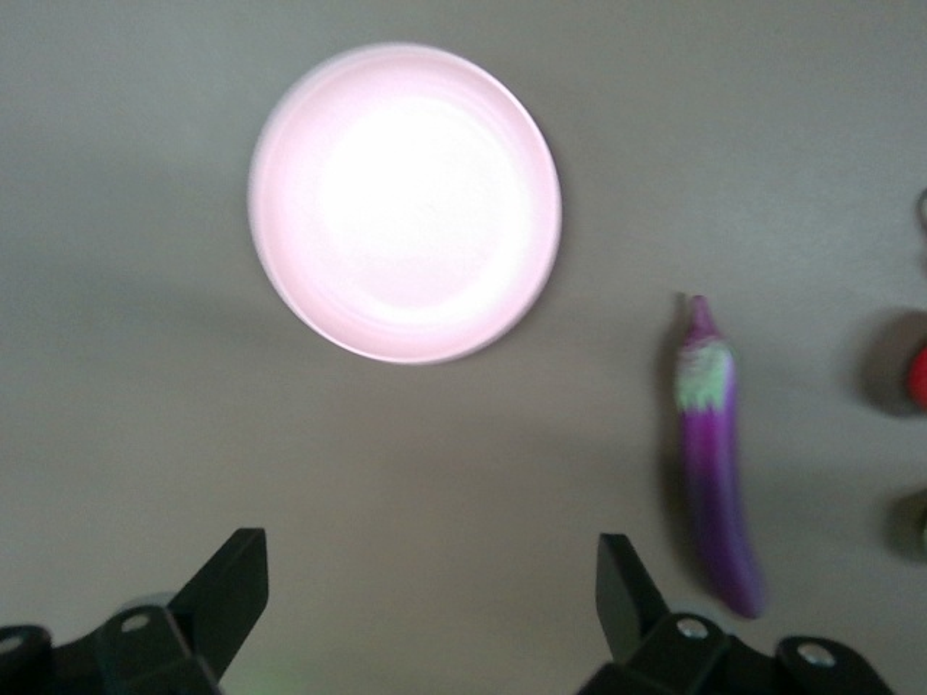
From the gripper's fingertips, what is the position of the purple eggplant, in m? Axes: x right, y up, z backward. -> 0.167, 0.047, -0.204
